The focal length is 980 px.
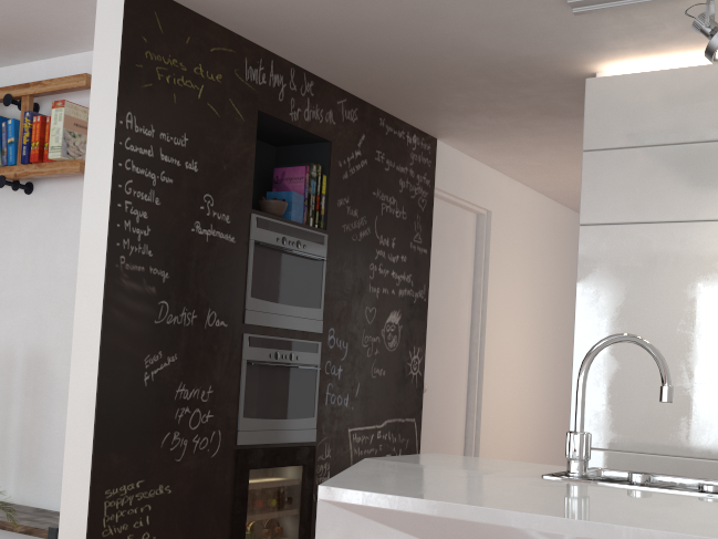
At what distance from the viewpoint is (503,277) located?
6439mm

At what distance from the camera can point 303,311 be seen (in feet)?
14.5

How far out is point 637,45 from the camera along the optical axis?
156 inches

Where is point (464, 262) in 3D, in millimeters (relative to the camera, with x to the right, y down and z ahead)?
(650, -39, 6129)

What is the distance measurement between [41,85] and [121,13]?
94cm

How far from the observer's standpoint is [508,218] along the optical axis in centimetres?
650

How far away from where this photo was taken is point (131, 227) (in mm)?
3503

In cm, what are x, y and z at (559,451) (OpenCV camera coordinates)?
(150, 136, 735)

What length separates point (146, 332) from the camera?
11.7ft

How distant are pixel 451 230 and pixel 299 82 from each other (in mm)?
1861

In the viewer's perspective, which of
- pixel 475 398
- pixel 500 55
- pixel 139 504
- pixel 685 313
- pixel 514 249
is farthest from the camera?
pixel 514 249

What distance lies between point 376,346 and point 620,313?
4.63ft

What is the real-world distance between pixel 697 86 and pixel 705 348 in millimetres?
1026

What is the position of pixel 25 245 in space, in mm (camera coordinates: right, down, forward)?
(-1519, -111, 4434)

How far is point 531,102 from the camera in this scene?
480 cm

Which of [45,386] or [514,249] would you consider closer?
[45,386]

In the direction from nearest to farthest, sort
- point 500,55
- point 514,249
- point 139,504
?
1. point 139,504
2. point 500,55
3. point 514,249

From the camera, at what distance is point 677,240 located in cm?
391

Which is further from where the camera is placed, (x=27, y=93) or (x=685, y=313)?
(x=27, y=93)

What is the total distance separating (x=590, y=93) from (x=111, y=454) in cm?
242

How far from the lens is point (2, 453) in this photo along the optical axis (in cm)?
435

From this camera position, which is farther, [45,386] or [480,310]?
[480,310]

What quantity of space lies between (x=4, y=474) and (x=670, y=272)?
299cm
